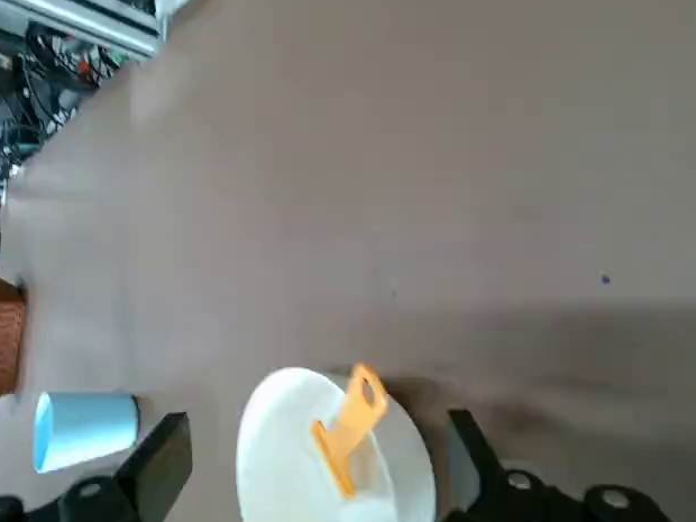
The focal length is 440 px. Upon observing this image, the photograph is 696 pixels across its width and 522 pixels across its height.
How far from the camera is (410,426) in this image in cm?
21.1

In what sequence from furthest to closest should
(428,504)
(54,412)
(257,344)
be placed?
1. (54,412)
2. (257,344)
3. (428,504)

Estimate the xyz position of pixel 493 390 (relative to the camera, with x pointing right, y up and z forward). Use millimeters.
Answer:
(65, -58, 195)

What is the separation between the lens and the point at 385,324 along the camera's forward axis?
240 millimetres

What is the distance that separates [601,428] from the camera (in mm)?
164

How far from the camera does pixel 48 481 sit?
28.21 inches

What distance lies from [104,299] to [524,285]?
565 millimetres

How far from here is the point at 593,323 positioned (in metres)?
0.168

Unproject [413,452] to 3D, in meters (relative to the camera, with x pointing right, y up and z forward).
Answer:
(0.031, -0.089, 0.202)

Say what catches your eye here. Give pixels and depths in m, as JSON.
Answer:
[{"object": "cup", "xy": [83, 428], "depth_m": 0.425}, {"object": "brush", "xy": [351, 426], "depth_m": 0.202}, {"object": "plate", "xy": [287, 439], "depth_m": 0.245}]

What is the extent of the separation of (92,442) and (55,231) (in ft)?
1.742

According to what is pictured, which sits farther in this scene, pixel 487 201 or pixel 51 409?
pixel 51 409

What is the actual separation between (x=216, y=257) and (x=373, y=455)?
22.6 centimetres

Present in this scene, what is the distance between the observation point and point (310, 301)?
28.6 centimetres

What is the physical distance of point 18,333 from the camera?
96.5cm

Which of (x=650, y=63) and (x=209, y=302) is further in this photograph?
(x=209, y=302)

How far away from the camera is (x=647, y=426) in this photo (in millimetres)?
154

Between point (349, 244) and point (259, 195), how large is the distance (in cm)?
10.7
